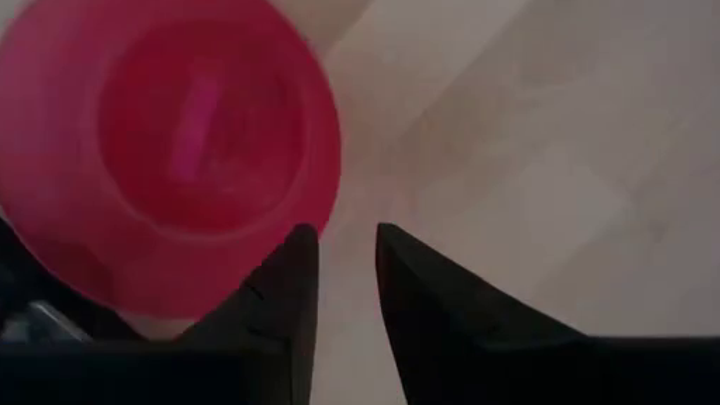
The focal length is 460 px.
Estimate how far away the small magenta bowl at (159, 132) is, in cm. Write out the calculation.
Real size ≈ 14.3 cm
Opposite edges: (14, 229), (295, 29)
Apparent size = √((295 − 14)² + (229 − 29)²) = 345 px
Depth = focal length × real size / apparent size = 460 × 14.3 / 345 = 19.1 cm
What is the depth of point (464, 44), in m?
0.180
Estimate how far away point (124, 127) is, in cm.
19.4
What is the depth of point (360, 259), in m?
0.204
